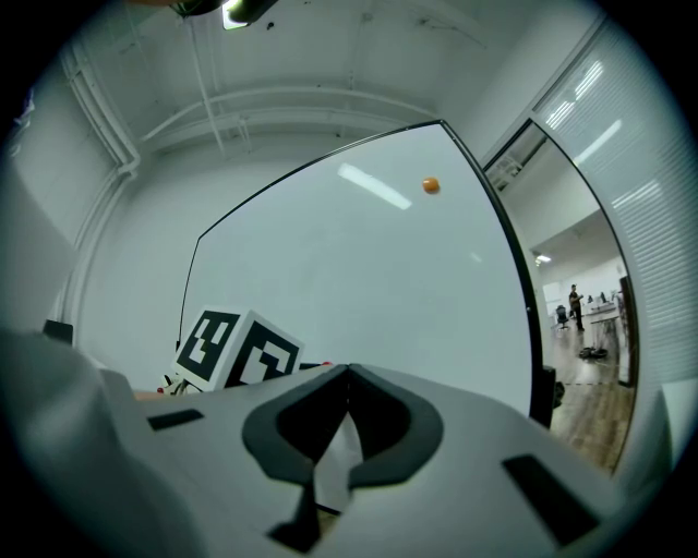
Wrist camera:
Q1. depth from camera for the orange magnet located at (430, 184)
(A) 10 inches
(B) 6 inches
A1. A

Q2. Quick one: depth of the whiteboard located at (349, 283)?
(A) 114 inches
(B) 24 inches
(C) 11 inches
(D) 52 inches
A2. C

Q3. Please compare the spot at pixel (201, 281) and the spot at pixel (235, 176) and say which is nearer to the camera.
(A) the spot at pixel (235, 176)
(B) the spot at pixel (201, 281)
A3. B

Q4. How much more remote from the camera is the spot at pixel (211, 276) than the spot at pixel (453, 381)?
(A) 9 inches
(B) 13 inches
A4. B

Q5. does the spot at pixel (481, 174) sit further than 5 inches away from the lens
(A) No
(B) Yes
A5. B

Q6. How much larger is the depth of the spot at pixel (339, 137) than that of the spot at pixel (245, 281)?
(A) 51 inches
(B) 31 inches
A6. A

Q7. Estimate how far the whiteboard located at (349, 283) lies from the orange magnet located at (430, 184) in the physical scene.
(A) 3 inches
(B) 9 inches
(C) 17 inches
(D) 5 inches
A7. B

